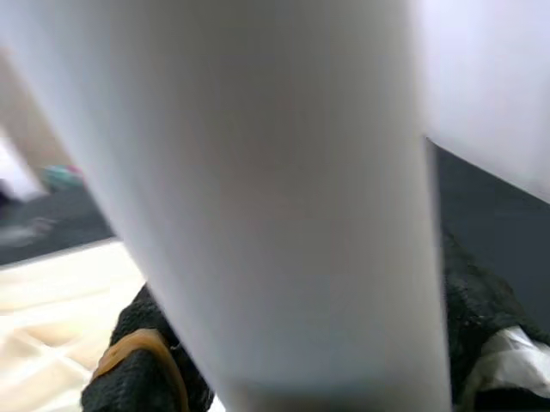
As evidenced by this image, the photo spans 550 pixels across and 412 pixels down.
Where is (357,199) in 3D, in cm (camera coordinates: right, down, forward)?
(1.1, 0.0, 4.8)

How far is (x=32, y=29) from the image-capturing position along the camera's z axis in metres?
0.041

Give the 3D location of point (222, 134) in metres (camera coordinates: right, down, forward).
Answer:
(-0.007, -0.008, 0.043)

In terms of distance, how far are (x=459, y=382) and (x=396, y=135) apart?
0.047 m

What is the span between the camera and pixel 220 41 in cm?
3.9

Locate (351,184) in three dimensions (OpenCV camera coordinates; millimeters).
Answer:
(10, -2, 47)

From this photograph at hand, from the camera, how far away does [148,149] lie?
4.5 centimetres

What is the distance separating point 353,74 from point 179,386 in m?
0.057

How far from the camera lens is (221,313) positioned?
0.057 metres

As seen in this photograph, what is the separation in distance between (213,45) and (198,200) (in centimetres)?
2.0

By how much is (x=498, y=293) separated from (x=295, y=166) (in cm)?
4.5

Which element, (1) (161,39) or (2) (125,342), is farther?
(2) (125,342)

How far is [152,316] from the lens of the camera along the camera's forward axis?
0.065 meters

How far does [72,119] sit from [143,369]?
41 millimetres

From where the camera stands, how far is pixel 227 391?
6.4 cm

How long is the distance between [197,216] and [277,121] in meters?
0.018

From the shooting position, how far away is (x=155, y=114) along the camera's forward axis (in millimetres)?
42

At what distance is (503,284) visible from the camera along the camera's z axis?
66 millimetres

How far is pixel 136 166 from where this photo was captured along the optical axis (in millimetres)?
47
